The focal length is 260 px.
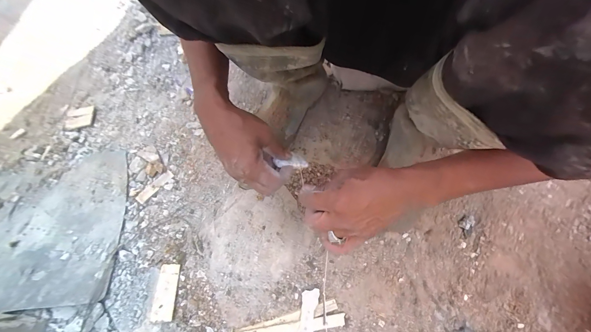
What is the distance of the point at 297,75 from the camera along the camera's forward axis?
0.400 meters

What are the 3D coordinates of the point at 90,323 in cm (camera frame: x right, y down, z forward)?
(-34.8, 26.8, 44.1)

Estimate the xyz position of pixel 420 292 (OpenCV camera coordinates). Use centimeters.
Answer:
(20.4, 20.7, 42.2)

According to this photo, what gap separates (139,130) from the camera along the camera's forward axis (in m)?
0.617

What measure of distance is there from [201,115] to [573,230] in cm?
63.0

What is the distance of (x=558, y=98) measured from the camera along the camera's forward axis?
13.9cm

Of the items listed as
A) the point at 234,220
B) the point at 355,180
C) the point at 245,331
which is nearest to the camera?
the point at 355,180

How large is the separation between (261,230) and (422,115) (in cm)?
31.2

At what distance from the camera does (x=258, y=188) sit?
33.8cm

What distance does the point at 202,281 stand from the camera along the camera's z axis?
45.0cm

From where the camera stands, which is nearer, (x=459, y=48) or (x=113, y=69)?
(x=459, y=48)

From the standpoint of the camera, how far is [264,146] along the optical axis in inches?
13.11

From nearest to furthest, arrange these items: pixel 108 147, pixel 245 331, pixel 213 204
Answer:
pixel 245 331 → pixel 213 204 → pixel 108 147

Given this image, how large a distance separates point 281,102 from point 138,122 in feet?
1.230

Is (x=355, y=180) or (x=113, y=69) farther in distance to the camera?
(x=113, y=69)

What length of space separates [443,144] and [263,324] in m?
0.372

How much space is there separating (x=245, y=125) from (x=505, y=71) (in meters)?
0.241

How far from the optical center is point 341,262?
1.440ft

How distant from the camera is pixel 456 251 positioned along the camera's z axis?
442 millimetres

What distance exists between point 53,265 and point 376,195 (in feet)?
1.945

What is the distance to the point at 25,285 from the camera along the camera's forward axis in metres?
0.457

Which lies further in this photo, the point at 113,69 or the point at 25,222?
the point at 113,69

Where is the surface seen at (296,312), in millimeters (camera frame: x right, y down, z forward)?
(1, 232, 410)
